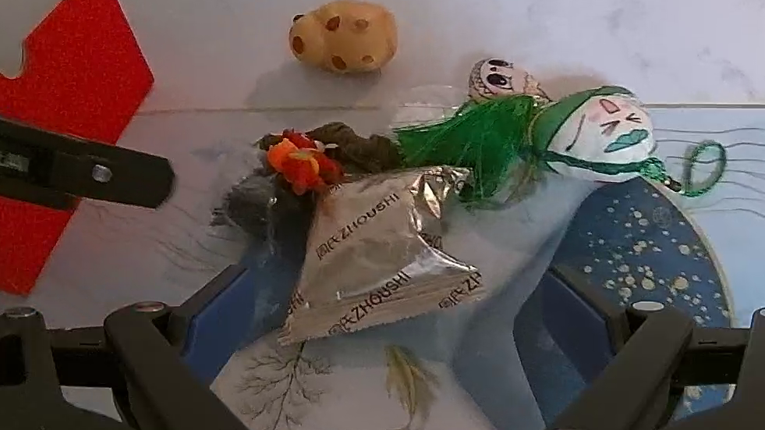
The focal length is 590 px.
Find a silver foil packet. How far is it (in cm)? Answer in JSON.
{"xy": [376, 261], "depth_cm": 24.6}
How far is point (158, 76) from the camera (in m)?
0.441
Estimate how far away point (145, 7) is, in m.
0.543
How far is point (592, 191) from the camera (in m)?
0.293
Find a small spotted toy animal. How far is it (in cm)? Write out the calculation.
Location: (346, 36)
Opposite edges: (289, 36), (397, 36)
Size in pixels = 397 − 289 = 108 px
True size ≈ 7.3 cm
Depth = focal length × true size ÷ size in pixels = 590 × 7.3 ÷ 108 = 39.9 cm
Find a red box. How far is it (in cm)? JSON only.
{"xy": [86, 78], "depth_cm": 35.4}
